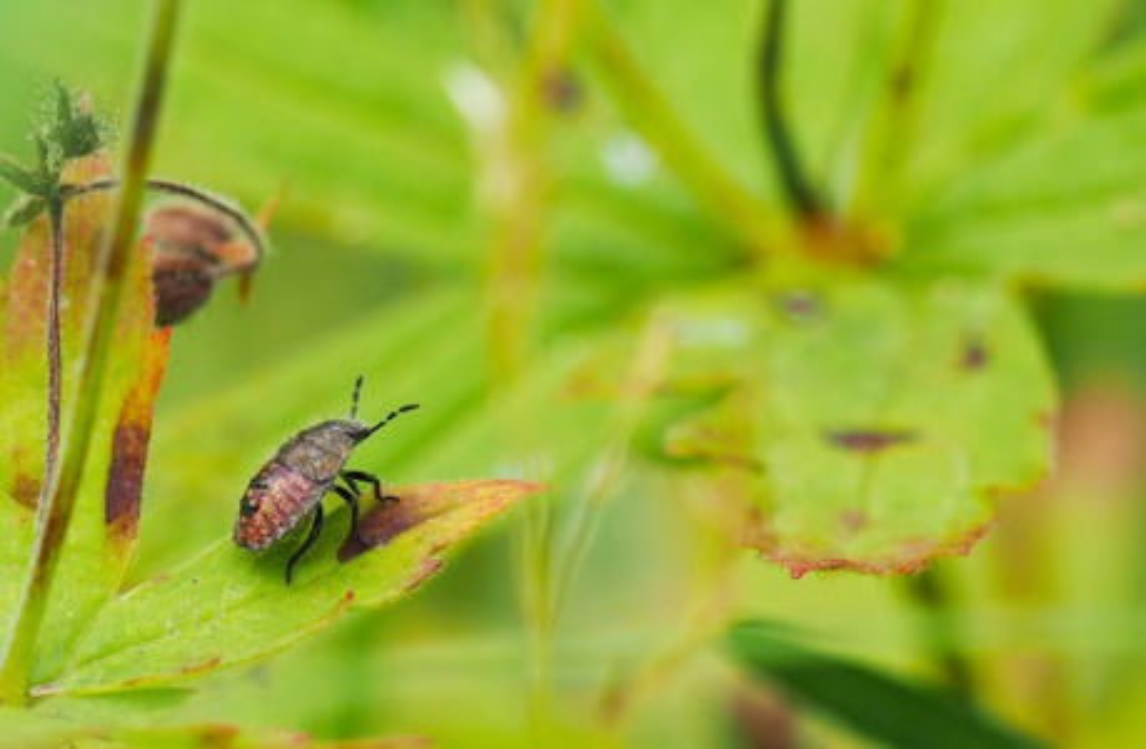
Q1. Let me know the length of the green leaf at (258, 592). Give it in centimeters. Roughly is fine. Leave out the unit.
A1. 2

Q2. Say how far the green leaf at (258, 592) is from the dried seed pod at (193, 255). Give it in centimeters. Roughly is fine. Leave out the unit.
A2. 2

